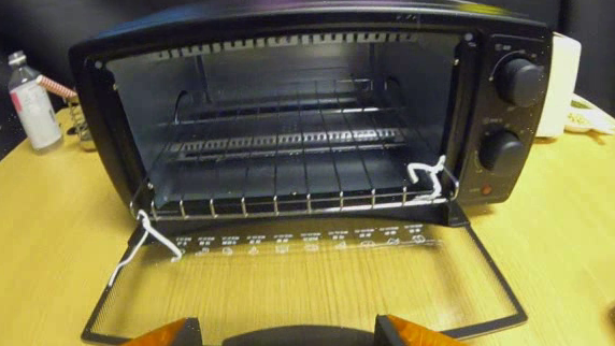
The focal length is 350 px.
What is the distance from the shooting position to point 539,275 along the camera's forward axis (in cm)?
22.1

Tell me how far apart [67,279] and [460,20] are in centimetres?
36.7

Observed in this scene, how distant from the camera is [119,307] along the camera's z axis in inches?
8.45

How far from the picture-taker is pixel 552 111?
37.1cm

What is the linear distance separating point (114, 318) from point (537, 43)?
36.9 centimetres

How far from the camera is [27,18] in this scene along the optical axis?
51.1 centimetres

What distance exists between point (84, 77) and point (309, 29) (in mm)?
144

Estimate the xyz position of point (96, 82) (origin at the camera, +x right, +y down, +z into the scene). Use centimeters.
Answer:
(-13.3, -6.8, 18.8)

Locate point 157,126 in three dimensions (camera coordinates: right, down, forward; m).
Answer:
(-0.124, -0.045, 0.271)

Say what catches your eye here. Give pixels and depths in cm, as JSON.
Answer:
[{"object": "wooden table", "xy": [13, 298], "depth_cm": 20.9}]

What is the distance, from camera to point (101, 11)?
574mm

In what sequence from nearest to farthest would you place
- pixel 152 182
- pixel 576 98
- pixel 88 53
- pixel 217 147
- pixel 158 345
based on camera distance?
pixel 158 345 → pixel 88 53 → pixel 152 182 → pixel 217 147 → pixel 576 98

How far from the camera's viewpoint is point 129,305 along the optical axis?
0.22 meters

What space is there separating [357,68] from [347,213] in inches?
9.89

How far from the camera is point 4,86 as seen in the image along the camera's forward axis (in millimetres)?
576

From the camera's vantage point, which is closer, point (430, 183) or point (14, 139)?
point (430, 183)

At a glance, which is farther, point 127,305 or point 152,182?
point 152,182

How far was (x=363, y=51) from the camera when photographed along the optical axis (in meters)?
0.41
